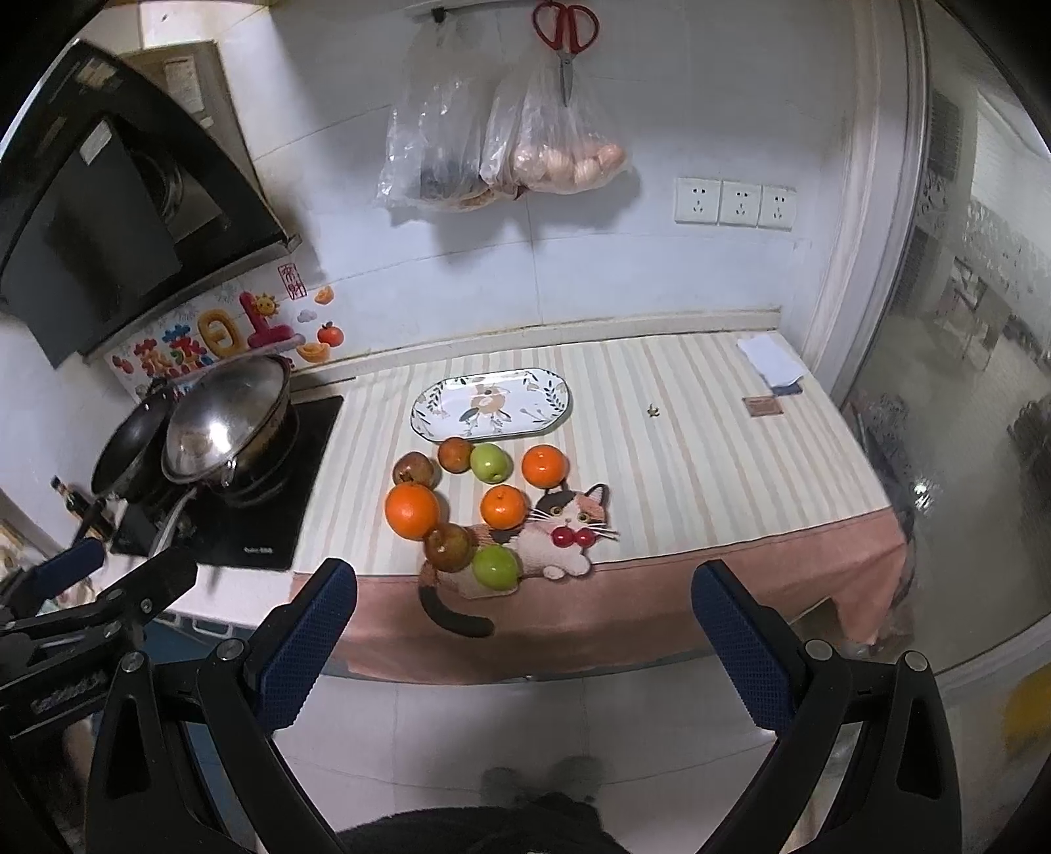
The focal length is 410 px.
The answer for where the green apple at pixel 494,564 is vertically in the image relative to the oval rabbit-patterned plate at pixel 501,404 is down.
The move from the oval rabbit-patterned plate at pixel 501,404 to the smaller orange at pixel 505,508 in camera left/right, up/down and forward/back is 1.4cm right, 15.7cm down and 17.8cm back.
